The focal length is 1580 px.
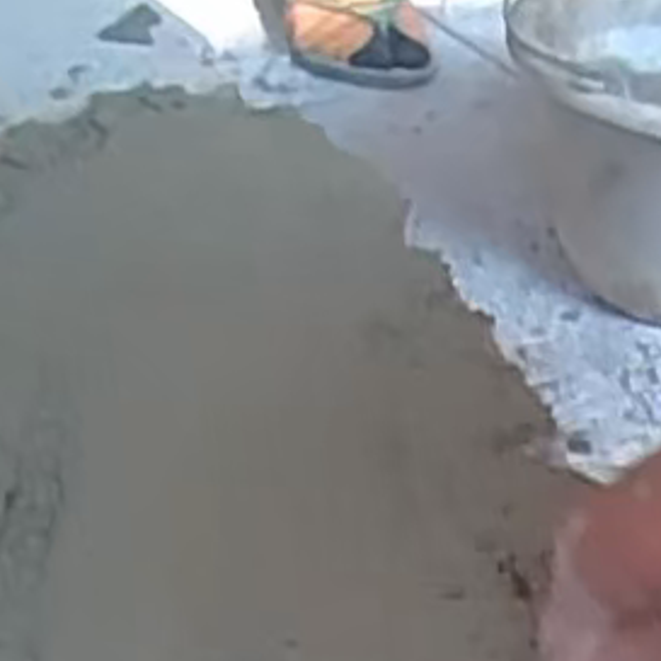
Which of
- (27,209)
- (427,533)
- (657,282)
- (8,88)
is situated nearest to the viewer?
(427,533)

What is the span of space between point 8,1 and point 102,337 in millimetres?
337

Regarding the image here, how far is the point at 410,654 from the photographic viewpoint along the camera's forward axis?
1.685 ft

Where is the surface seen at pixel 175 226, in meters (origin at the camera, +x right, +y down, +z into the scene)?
(-0.071, -0.047, 0.714)

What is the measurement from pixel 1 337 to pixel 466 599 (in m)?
0.22

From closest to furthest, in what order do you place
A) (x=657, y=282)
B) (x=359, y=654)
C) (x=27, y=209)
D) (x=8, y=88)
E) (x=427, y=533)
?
(x=359, y=654), (x=427, y=533), (x=27, y=209), (x=8, y=88), (x=657, y=282)

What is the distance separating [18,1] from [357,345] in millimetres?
374

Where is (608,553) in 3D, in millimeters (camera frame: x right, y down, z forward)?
(72, 57, 412)

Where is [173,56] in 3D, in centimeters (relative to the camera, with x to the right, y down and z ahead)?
(-8.5, -14.7, 84.1)

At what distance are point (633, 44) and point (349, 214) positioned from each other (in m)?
0.35

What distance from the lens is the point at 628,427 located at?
2.843ft

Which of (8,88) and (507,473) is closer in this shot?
(507,473)

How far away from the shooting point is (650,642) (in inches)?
15.47

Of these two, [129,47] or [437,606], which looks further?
[129,47]

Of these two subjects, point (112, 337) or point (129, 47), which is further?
point (129, 47)

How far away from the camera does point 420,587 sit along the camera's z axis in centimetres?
54.4

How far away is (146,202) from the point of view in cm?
73.0

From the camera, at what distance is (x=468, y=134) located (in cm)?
112.7

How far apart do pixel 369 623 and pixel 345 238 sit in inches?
9.12

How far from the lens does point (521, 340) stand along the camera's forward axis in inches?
36.76

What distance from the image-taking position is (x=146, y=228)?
0.71 metres

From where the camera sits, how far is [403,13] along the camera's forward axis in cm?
122.8

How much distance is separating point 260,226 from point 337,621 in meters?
0.24
